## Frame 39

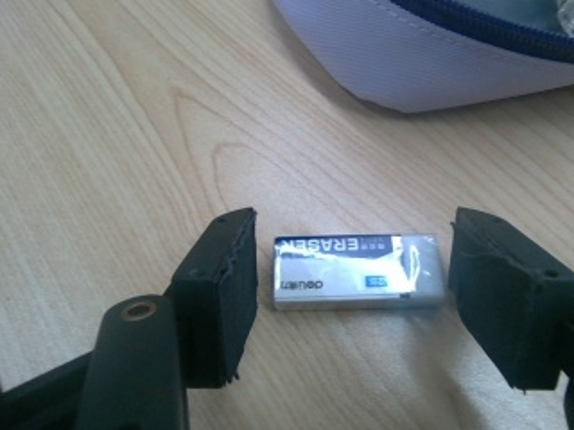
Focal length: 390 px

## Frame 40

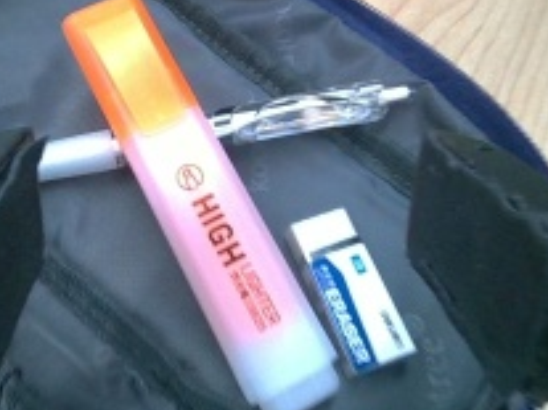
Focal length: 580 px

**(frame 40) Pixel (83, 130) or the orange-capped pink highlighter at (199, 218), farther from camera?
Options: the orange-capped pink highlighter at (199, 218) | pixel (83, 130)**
pixel (83, 130)

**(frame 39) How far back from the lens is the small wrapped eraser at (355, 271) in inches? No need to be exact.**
4 in.

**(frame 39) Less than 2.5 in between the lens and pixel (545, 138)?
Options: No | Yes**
No

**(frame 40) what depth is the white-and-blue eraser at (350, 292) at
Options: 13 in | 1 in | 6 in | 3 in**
6 in

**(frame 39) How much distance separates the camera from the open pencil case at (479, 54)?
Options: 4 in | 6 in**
4 in

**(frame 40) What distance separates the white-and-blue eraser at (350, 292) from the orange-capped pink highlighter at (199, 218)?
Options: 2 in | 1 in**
2 in

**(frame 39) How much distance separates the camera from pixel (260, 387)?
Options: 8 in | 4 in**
4 in

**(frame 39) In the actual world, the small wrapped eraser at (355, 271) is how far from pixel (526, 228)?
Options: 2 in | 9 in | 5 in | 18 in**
2 in

